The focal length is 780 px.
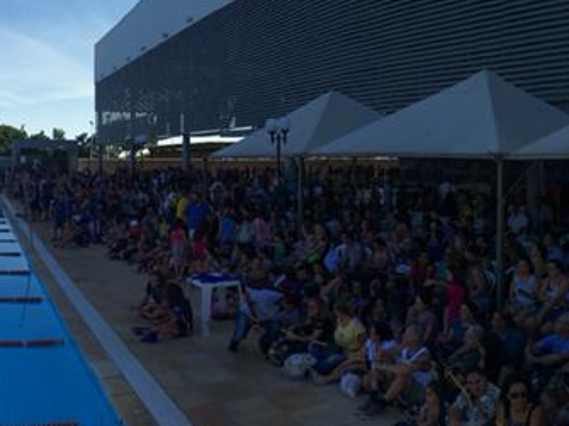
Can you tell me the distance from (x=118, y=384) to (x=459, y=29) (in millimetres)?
11718

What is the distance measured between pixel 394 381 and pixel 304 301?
5.49 ft

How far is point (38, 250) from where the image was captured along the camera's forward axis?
506 inches

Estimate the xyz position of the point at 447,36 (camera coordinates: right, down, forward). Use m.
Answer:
(2.55, -3.17, 15.96)

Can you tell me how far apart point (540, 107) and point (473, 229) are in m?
1.93

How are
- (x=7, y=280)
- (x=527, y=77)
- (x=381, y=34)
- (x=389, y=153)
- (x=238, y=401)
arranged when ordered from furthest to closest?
(x=381, y=34) > (x=527, y=77) > (x=7, y=280) > (x=389, y=153) > (x=238, y=401)

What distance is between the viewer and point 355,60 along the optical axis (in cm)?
1793

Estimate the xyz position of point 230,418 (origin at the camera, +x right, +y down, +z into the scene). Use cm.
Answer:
(-37, 124, 492)

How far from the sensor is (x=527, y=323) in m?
6.02

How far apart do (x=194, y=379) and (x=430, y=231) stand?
4519mm

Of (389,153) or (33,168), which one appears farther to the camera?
(33,168)

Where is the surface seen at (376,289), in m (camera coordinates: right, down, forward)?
(0.59, 0.60, 6.80)

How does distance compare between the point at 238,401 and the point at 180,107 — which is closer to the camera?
the point at 238,401

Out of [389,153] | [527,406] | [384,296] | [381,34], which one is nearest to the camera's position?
[527,406]

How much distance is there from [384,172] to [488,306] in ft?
43.3

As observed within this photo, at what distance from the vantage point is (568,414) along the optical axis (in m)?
4.45

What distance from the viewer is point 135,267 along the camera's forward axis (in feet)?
35.9

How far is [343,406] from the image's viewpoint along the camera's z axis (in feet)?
17.5

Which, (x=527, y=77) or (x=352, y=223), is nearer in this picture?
(x=352, y=223)

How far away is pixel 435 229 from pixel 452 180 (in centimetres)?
794

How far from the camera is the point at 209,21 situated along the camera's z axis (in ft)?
81.2

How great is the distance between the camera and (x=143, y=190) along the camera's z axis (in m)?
17.9

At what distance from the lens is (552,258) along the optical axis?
8.07m
